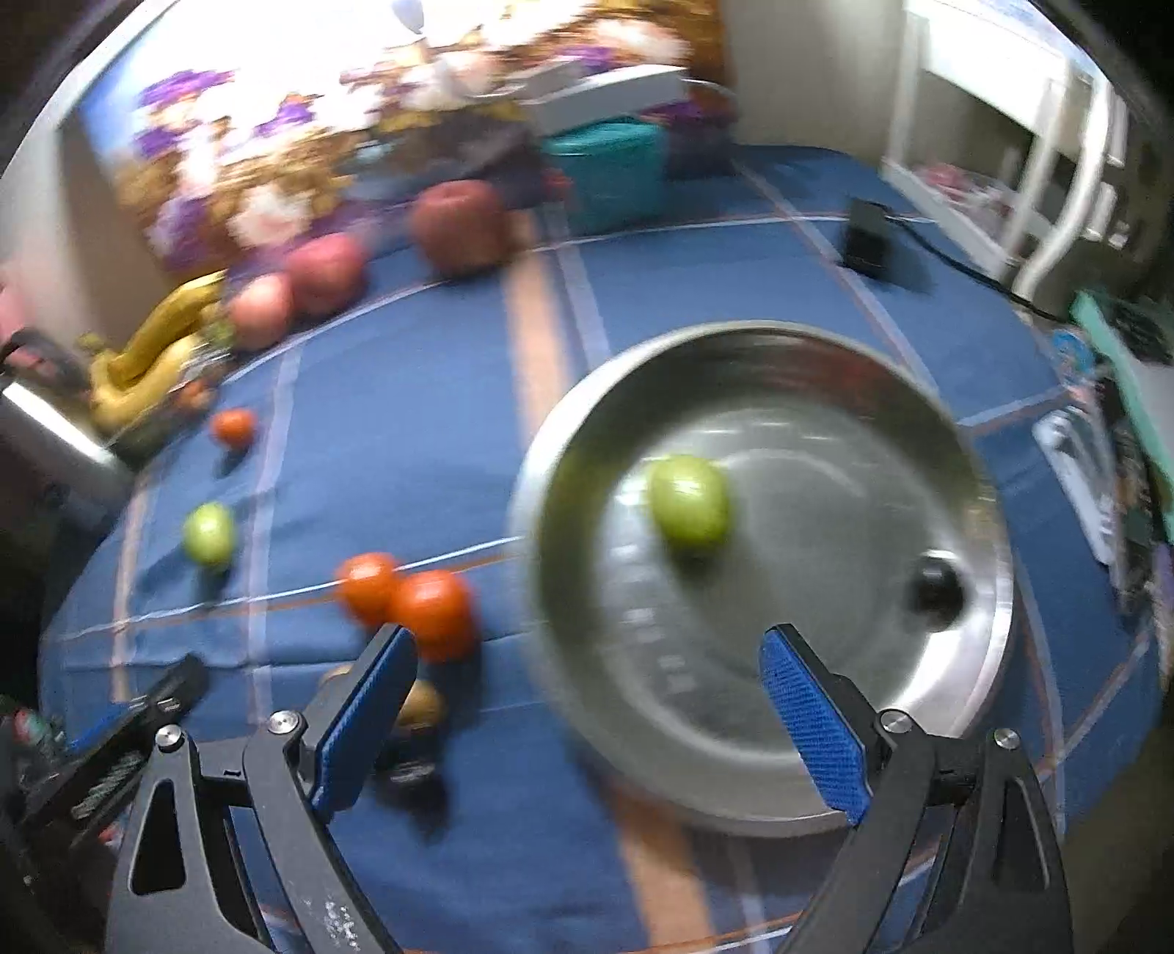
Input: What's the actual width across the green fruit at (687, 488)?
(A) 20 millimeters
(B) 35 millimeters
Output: (B)
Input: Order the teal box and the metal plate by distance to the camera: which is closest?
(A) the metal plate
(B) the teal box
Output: (A)
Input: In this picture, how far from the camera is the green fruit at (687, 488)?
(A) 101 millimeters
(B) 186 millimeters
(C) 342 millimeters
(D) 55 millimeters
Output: (B)
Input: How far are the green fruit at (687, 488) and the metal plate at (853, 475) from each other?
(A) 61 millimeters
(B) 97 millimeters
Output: (B)
